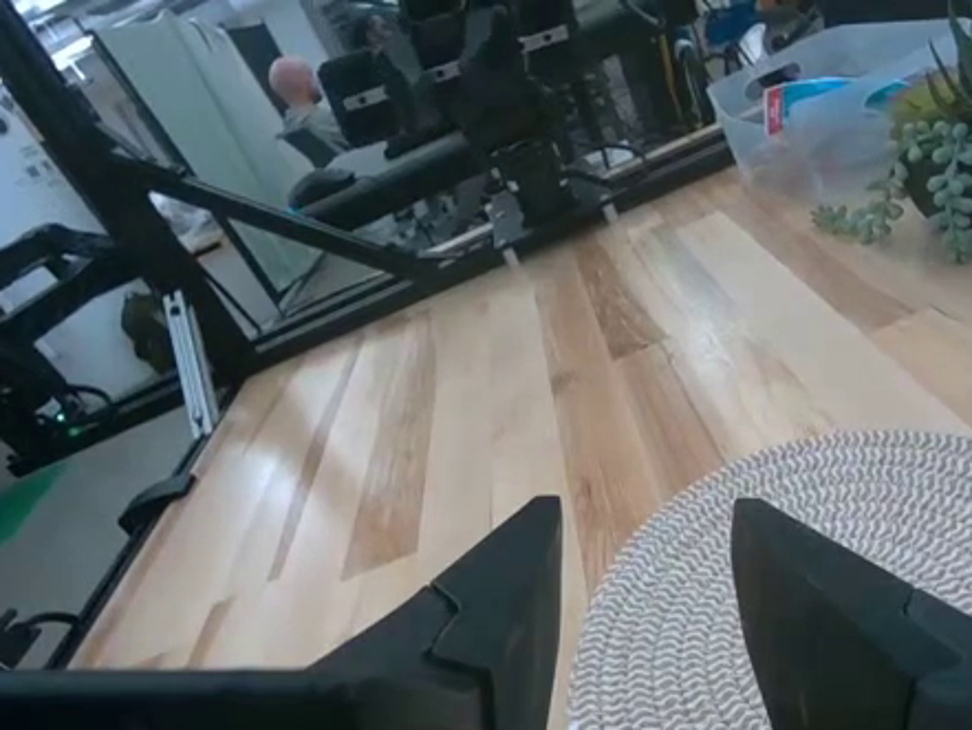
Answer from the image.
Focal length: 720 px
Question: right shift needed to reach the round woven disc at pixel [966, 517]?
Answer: Yep

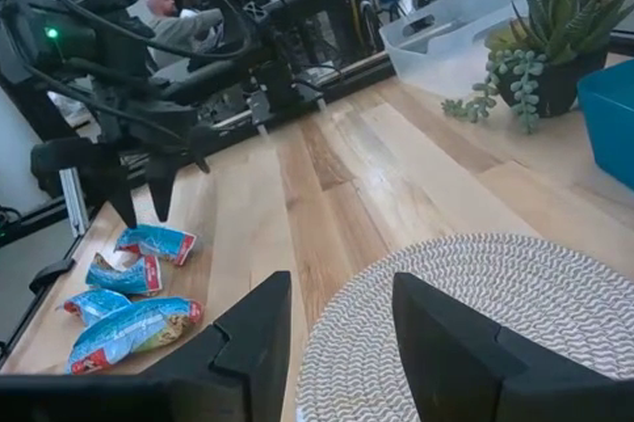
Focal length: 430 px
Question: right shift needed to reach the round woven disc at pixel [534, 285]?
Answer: Yep

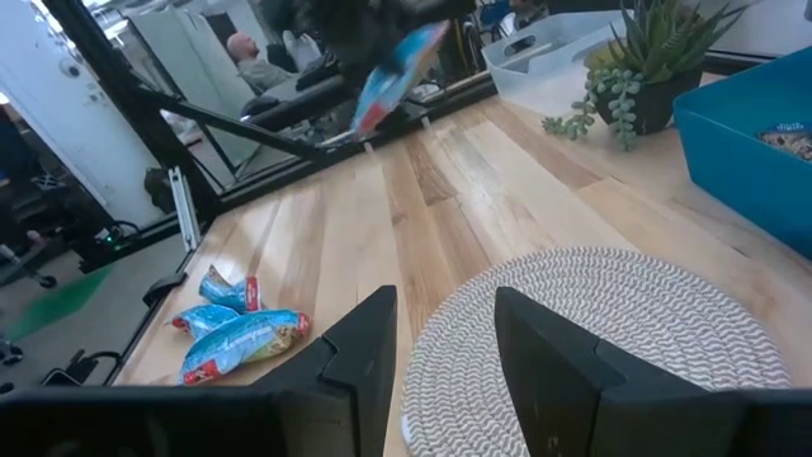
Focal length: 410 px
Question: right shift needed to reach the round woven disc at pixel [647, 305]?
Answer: Yep

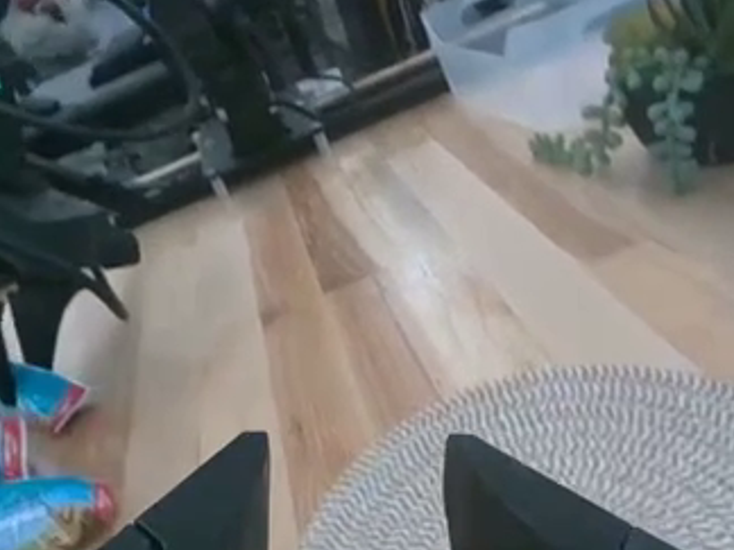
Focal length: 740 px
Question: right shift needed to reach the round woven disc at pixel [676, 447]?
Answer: Yep

